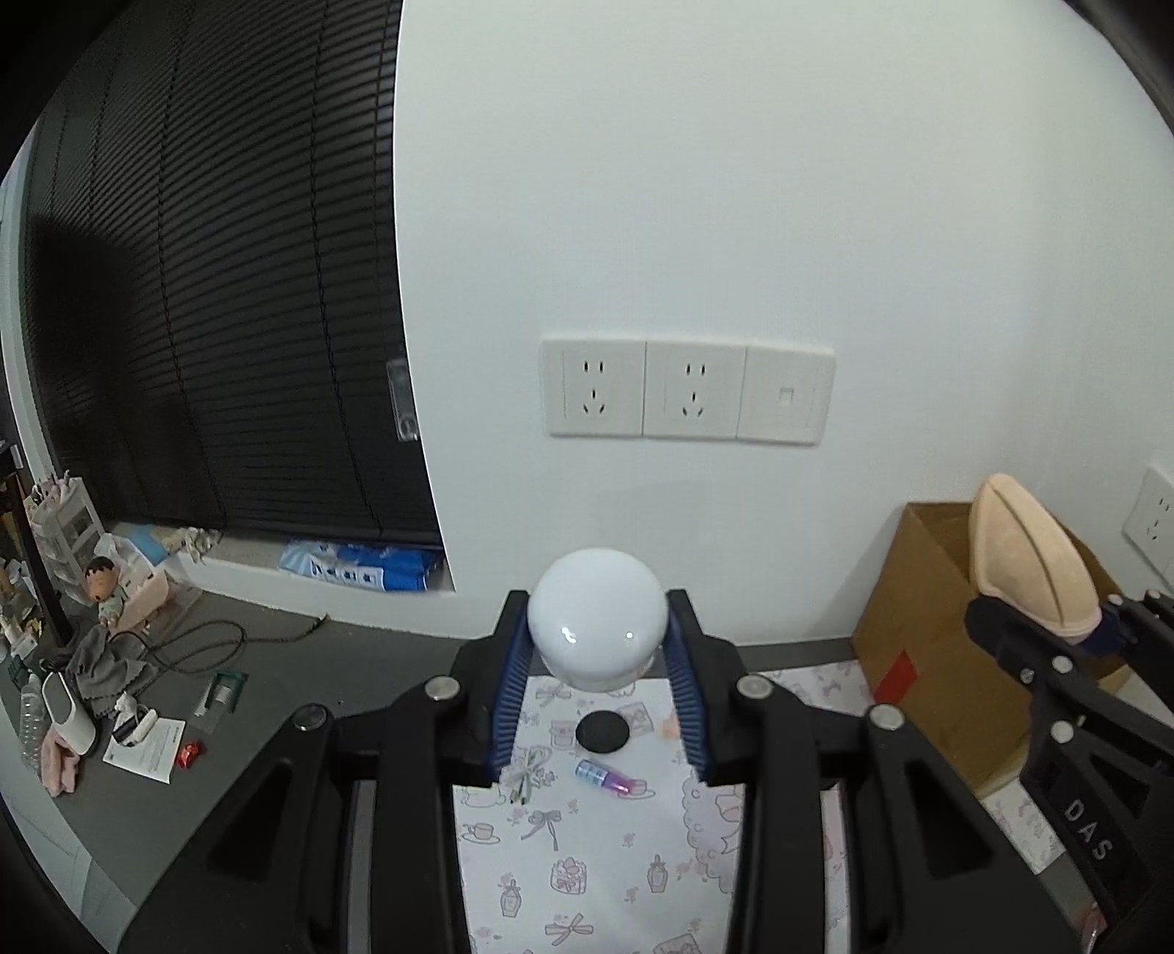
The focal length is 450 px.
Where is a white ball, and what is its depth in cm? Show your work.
Pixel: (596, 614)
Opposite edges: (534, 588), (656, 647)
Size in pixels = sqrt((656 - 534)^2 + (647 - 588)^2) = 136 px
Actual size ≈ 3.4 cm
Depth = focal length * actual size / size in pixels = 450 * 3.4 / 136 = 11.2 cm
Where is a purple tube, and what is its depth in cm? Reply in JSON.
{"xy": [593, 773], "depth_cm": 36.8}
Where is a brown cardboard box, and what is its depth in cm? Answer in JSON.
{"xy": [919, 657], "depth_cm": 35.0}
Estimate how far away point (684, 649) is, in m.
0.09
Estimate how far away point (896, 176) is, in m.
0.25
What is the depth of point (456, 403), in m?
0.38
